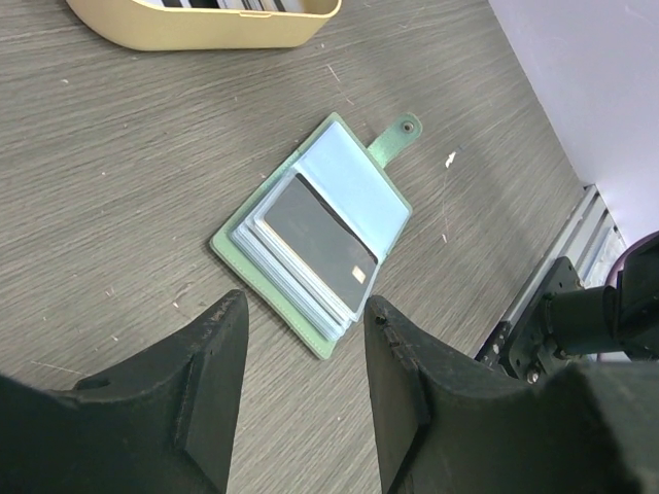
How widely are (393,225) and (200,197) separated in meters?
0.154

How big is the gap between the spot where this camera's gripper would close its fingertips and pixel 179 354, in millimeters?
63

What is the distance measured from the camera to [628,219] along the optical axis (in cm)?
67.1

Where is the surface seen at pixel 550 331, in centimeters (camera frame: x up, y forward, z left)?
(-8.2, 43.5, -21.3)

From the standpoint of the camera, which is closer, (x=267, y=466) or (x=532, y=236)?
(x=267, y=466)

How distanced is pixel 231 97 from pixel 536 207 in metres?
0.398

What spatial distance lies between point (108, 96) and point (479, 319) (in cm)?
33.6

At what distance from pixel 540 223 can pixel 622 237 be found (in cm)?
25.2

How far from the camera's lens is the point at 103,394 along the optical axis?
63 millimetres

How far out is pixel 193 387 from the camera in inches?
3.10

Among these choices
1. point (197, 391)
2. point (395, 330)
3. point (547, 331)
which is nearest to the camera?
point (197, 391)

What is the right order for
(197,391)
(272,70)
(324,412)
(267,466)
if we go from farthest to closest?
(272,70) → (324,412) → (267,466) → (197,391)

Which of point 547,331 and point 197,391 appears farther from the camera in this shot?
point 547,331

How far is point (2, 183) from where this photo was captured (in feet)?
0.644

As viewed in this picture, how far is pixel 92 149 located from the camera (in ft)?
0.741

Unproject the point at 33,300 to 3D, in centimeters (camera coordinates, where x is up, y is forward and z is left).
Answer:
(-2.4, 19.2, 13.2)

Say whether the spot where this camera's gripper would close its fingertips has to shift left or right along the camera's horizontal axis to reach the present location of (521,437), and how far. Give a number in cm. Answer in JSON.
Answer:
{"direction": "right", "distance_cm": 2.8}

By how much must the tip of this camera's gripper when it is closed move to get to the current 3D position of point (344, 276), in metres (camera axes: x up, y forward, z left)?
(0.000, 0.140, -0.018)

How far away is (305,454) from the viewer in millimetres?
257

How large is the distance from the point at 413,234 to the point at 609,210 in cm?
46.5

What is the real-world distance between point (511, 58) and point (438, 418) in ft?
2.155

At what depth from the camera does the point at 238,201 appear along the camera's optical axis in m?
0.274

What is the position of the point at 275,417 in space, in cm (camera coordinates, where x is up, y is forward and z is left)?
(-9.7, 25.1, 3.1)

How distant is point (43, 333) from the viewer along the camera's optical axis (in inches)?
7.53

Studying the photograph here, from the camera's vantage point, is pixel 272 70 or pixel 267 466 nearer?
pixel 267 466

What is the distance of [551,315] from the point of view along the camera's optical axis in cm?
43.9

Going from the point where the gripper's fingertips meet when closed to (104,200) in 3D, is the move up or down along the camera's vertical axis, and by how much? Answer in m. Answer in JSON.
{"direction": "up", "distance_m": 0.043}
